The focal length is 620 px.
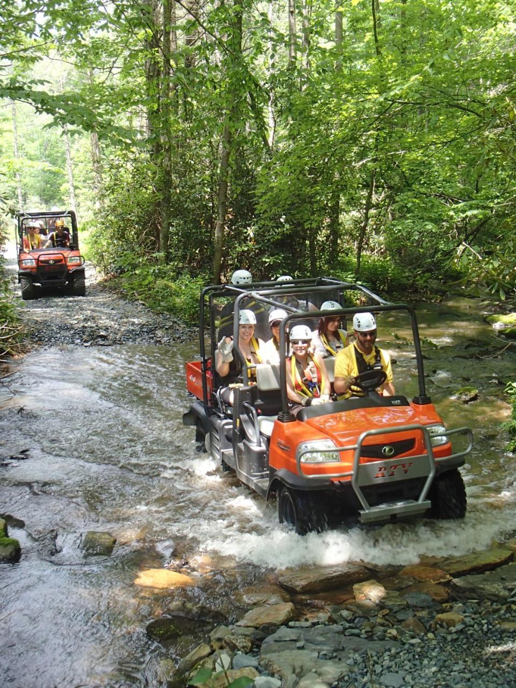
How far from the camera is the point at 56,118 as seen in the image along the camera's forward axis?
670cm

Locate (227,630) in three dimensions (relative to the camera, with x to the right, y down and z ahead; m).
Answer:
(-0.20, 1.85, 3.98)

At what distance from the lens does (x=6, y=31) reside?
27.4 feet

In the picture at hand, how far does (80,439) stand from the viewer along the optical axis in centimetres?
831

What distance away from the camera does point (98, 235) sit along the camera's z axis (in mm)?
21375

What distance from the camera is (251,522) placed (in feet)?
18.7

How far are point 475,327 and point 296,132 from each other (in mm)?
6385

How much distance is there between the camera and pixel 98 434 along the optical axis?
27.9 feet

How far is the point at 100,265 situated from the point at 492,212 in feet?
50.4

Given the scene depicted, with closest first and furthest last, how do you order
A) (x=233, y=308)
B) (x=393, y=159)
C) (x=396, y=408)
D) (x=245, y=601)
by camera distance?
(x=245, y=601), (x=396, y=408), (x=233, y=308), (x=393, y=159)

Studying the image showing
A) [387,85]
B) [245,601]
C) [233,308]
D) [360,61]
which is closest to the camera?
[245,601]

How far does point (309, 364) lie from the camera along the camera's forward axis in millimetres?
6062

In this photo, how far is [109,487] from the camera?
6773 millimetres

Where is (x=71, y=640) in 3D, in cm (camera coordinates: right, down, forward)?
(-121, 193, 399)

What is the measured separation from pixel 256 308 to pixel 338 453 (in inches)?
111

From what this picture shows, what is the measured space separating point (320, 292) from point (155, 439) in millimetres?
3277

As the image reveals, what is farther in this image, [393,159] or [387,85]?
[393,159]

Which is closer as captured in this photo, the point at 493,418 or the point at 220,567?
the point at 220,567

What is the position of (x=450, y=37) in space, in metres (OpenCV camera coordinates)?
(2.83, -4.51, 9.05)

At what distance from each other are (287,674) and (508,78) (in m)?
8.41

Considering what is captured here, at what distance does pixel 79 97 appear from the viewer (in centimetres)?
694

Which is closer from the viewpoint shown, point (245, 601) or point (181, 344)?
point (245, 601)

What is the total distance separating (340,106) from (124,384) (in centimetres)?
683
